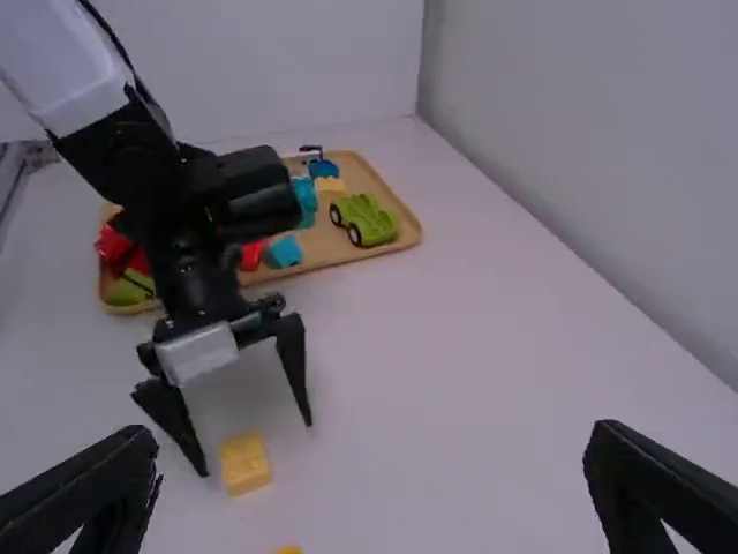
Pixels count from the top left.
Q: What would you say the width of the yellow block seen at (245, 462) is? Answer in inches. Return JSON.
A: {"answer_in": 1.3}
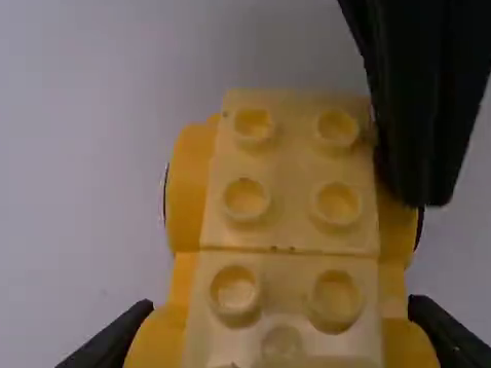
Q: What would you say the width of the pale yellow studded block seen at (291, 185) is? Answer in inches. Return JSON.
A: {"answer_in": 1.2}
